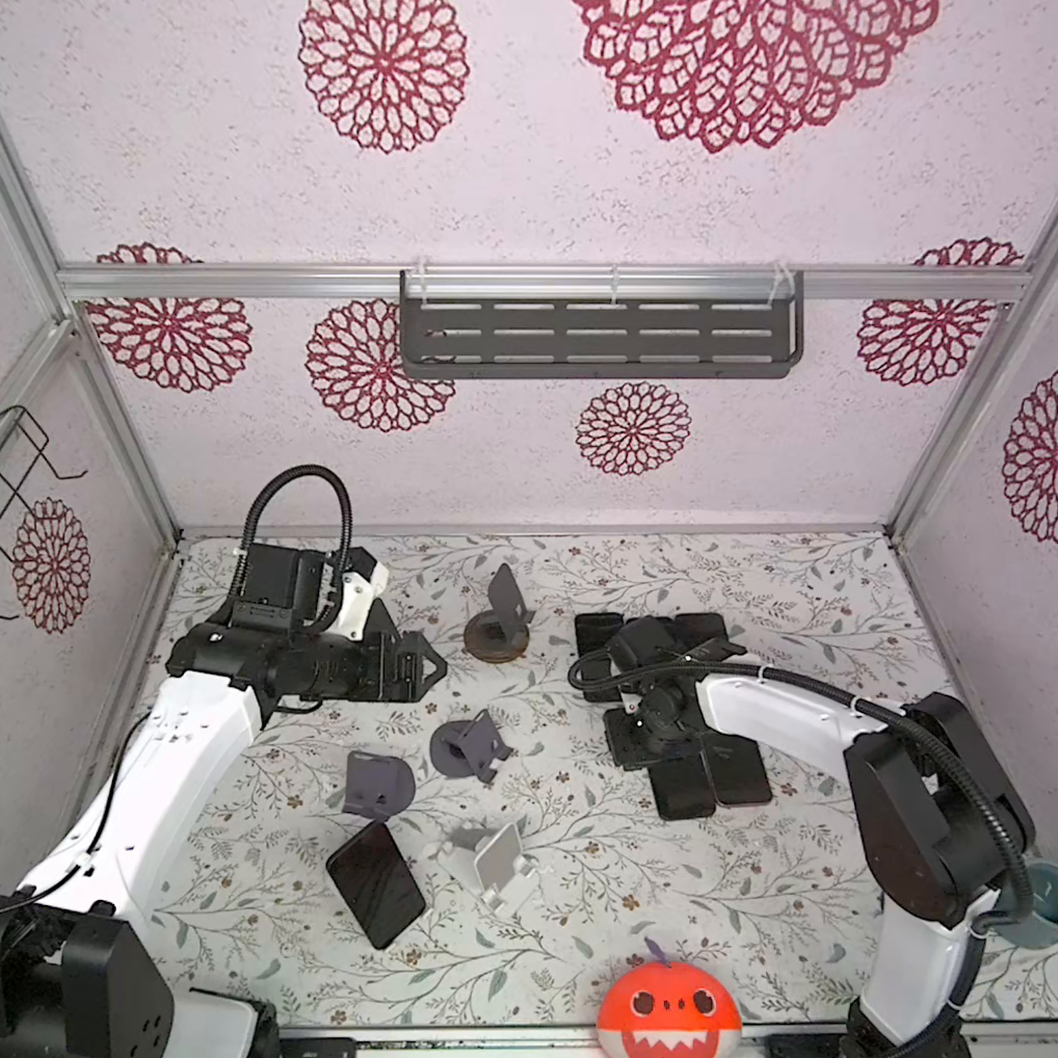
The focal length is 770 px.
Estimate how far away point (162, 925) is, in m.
0.851
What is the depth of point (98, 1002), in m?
0.404
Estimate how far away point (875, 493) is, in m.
1.252
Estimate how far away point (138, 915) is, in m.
0.441
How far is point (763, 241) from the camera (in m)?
0.932
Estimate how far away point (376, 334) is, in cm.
101.8
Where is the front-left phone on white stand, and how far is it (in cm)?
(374, 881), 104.1 cm
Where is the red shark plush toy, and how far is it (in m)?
(670, 1028), 0.707 m
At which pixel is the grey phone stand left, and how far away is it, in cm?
(379, 788), 90.6 cm
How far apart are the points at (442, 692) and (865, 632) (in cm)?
61.5
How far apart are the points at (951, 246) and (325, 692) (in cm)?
90.7
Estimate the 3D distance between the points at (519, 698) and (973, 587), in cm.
67.9
